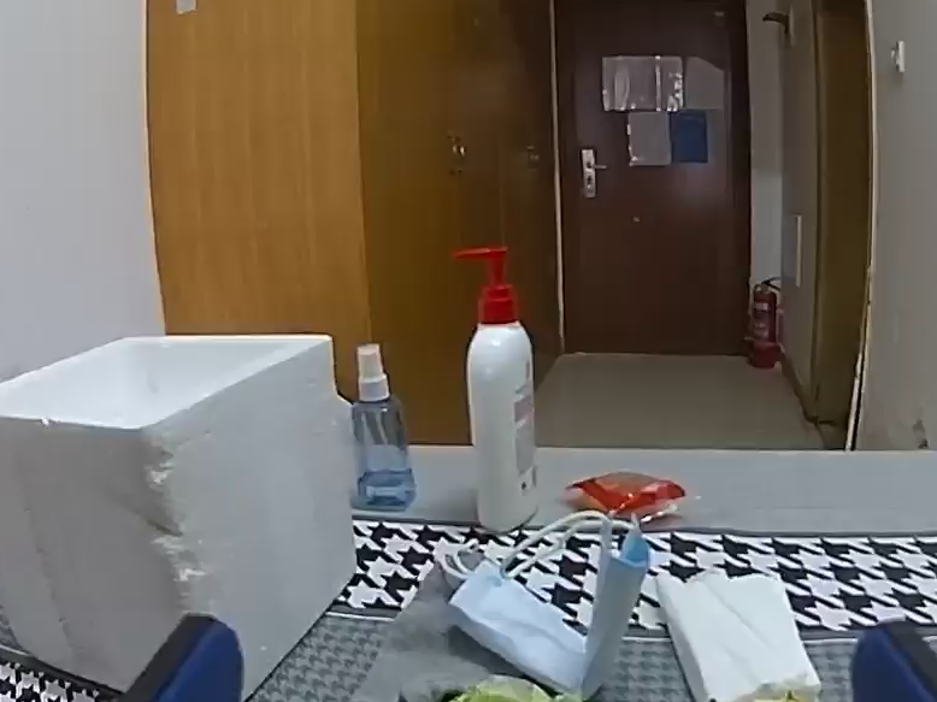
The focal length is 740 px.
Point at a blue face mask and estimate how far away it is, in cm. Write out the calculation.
Location: (500, 614)
Edge pixels: (461, 586), (584, 673)
Size in the image = sqrt((584 - 461)**2 + (673 - 586)**2) = 151 px
Actual size ~ 8.1 cm
Depth = focal length * actual size / size in the image = 740 * 8.1 / 151 = 39.7 cm
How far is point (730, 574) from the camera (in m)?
0.461
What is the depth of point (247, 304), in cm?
165.4
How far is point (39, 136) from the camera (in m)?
1.200
